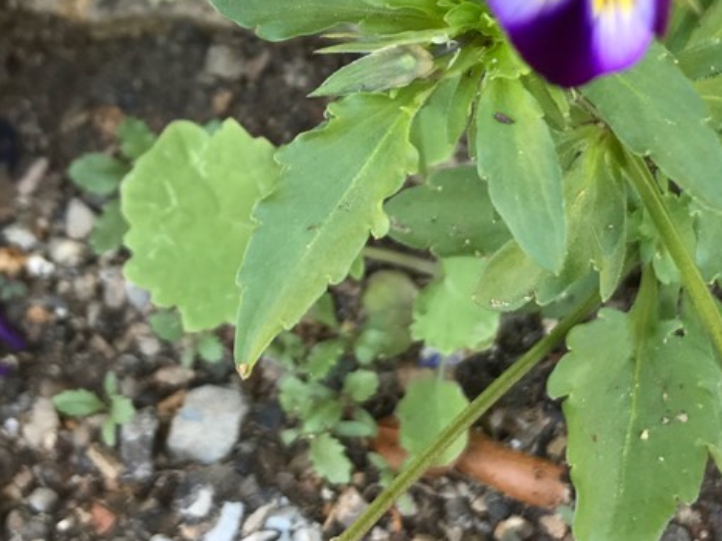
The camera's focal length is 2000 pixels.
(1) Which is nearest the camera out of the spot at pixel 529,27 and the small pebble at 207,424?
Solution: the spot at pixel 529,27
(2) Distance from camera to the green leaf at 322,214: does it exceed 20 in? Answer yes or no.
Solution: no
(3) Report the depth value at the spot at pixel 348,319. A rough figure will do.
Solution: 23 cm
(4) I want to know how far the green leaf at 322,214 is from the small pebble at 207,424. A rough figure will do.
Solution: 6 cm
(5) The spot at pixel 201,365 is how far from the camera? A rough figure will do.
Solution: 23 cm
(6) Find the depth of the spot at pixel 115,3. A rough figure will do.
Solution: 25 cm
